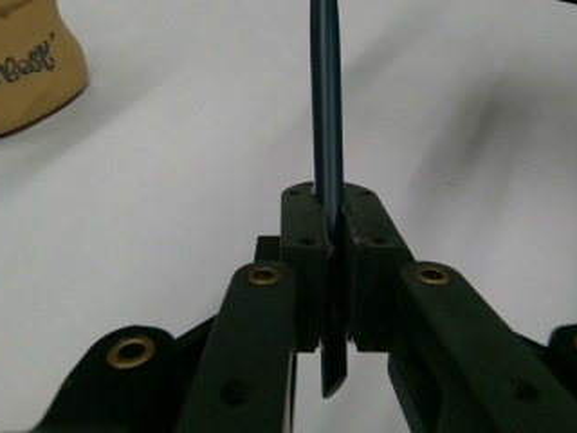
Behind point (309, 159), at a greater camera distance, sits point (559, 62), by 7.8 cm.
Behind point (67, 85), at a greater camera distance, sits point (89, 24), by 6.8 cm.
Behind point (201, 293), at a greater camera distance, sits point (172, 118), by 6.8 cm.
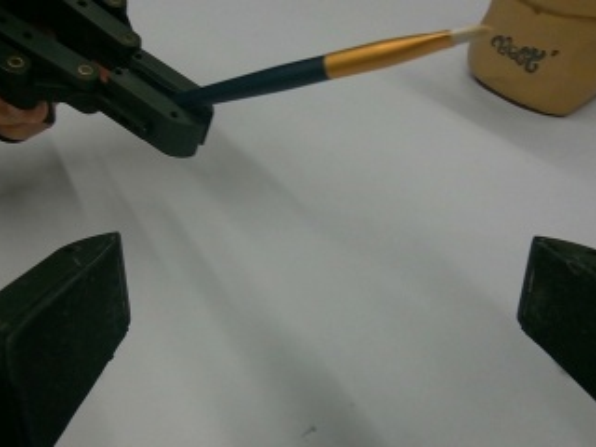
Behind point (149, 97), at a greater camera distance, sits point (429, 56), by 14.1 cm.
